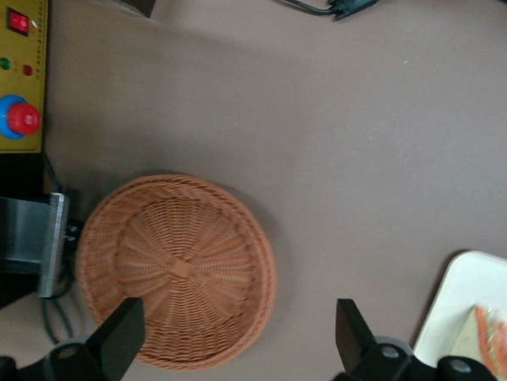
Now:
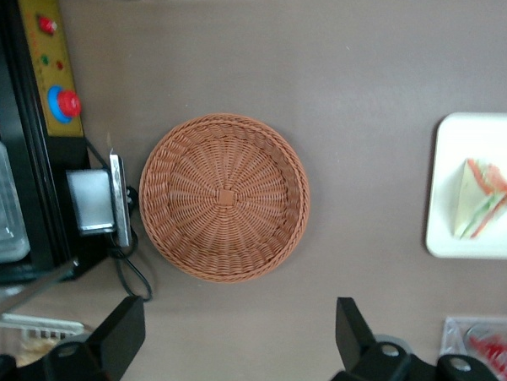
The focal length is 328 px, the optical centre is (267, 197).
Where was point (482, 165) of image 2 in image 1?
[492, 320]
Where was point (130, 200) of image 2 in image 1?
[73, 239]
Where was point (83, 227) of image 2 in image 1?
[5, 259]
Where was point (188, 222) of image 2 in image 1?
[132, 281]
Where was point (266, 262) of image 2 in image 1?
[206, 357]
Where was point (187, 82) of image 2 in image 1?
[173, 124]
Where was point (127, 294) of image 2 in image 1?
[47, 335]
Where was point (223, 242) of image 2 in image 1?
[165, 315]
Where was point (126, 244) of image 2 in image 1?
[45, 295]
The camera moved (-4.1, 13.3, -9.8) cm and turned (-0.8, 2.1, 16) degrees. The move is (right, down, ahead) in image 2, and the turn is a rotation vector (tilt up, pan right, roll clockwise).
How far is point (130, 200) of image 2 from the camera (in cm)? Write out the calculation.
Same point in image 1: (73, 239)
Lens distortion: small
With the camera's turn undone = (73, 239) rotated by (0.8, -2.1, -16) degrees = (76, 290)
Shift in y = 290 - 200 = 90 px
Pixels from centre = 290 - 197 = 93 px
Depth = (focal length * move down - pixels from centre * move ahead) / shift = (328 * 13.3 - 93 * (-9.8)) / 90 = (4362.4 - (-911.4)) / 90 = 5273.8 / 90 = 58.6 cm
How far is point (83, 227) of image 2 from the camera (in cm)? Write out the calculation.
Same point in image 1: (5, 259)
Lens distortion: small
With the camera's turn undone = (5, 259) rotated by (0.8, -2.1, -16) degrees = (14, 329)
Shift in y = 329 - 227 = 102 px
Pixels from centre = 329 - 197 = 132 px
Depth = (focal length * move down - pixels from centre * move ahead) / shift = (328 * 13.3 - 132 * (-9.8)) / 102 = (4362.4 - (-1293.6)) / 102 = 5656 / 102 = 55.5 cm
